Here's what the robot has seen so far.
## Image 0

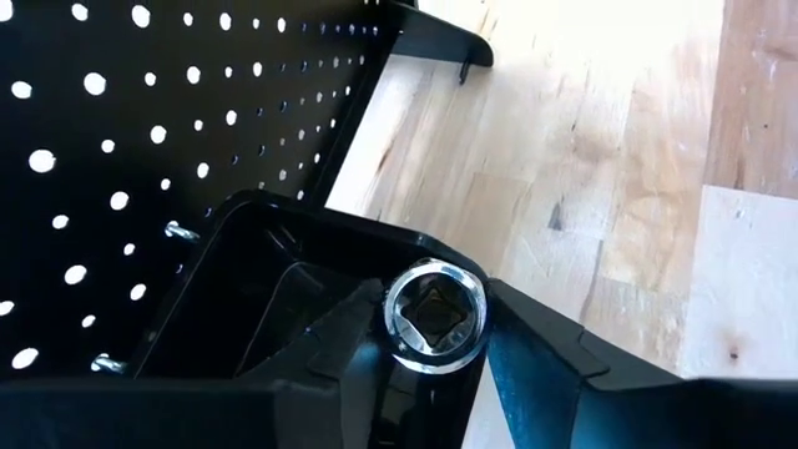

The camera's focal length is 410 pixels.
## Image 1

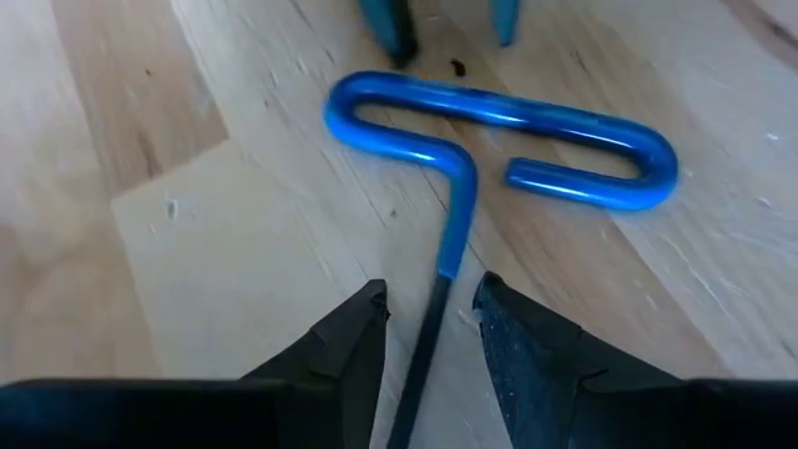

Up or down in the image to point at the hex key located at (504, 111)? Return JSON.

{"estimate": "up"}

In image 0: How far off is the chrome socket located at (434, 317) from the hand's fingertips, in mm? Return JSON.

{"estimate_mm": 14}

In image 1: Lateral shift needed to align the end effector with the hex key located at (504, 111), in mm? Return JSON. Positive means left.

{"left_mm": -20}

